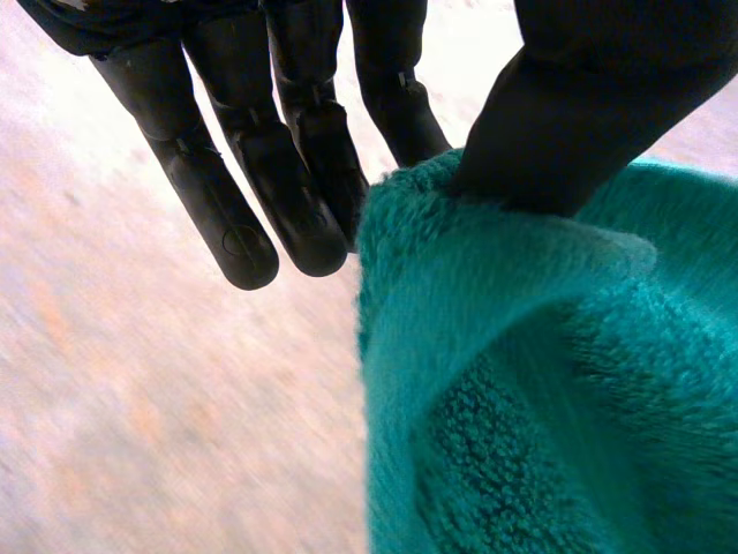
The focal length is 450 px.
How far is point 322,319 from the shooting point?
1.974 ft

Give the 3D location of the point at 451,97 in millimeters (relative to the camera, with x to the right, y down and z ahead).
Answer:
(137, -310, 763)

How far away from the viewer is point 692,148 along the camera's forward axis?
0.824 meters

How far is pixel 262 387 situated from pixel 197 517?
6.19 inches

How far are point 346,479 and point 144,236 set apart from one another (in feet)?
1.329

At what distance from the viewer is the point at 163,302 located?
0.572 m

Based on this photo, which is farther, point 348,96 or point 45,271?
point 348,96

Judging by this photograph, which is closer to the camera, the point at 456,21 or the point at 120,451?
the point at 120,451

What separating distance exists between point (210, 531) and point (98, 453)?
0.154 metres

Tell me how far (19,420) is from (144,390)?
0.132 meters

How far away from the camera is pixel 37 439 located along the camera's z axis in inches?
19.71

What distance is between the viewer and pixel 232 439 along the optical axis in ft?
1.757

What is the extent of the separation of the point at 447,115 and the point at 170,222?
0.465 meters

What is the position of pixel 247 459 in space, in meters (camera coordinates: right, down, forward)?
(-0.145, 0.211, 0.532)

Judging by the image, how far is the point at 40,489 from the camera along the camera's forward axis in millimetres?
486

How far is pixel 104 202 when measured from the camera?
0.600m

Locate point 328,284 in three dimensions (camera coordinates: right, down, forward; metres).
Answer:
(-0.057, 0.005, 0.619)

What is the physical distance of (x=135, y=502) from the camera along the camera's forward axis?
1.633 feet

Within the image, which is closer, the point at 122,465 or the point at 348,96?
the point at 122,465

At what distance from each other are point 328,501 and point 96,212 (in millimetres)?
473

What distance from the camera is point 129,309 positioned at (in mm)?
562
